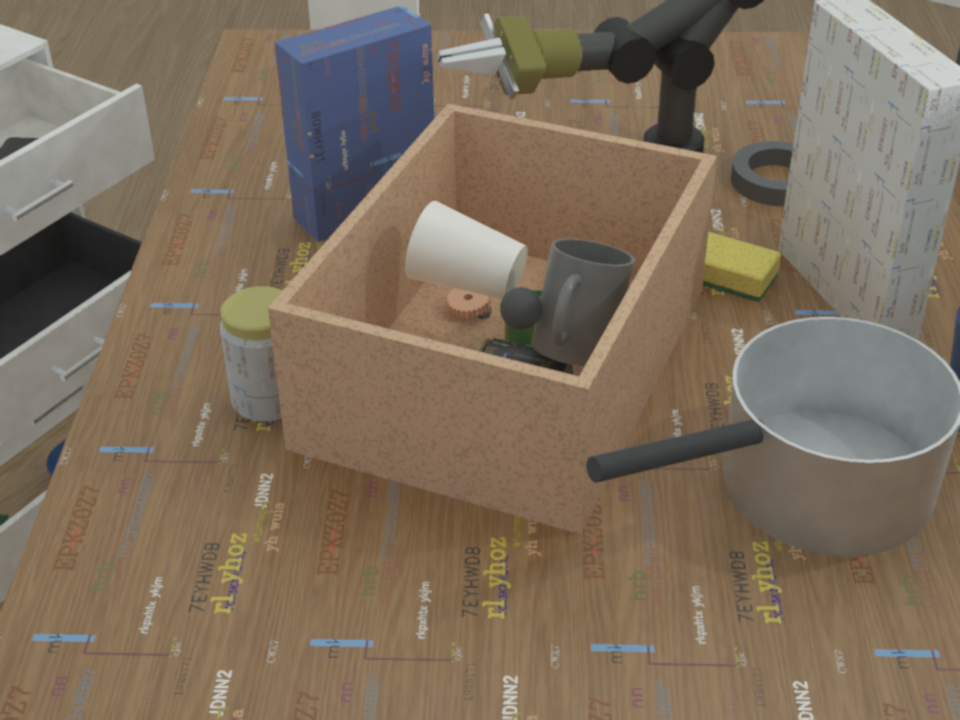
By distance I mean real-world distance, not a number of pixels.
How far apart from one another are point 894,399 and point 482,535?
0.416 m

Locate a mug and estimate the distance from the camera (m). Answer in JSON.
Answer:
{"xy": [580, 298], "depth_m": 1.308}

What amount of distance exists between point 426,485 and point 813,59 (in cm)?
59.4

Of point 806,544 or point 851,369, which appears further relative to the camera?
point 851,369

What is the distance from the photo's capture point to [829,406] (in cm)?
139.5

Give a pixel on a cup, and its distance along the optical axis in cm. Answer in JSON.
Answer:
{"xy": [463, 254], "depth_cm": 138.2}

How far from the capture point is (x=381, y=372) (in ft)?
4.116

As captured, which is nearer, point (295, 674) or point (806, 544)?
point (295, 674)

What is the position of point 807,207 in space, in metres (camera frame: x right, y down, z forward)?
(0.354, -0.165, 1.539)

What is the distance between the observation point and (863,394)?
4.505ft

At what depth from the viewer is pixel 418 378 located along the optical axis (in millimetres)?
1241

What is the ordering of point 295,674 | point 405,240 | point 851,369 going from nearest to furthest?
1. point 295,674
2. point 851,369
3. point 405,240

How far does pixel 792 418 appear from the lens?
139.1 cm

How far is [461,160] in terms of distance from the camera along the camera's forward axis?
1.572 m

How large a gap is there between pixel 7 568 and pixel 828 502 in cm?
153.3

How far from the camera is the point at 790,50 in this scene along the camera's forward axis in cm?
201.0

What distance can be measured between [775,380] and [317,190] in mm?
564

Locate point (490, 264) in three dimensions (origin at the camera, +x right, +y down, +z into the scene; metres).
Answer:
(0.010, -0.092, 1.379)

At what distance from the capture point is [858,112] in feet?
4.606
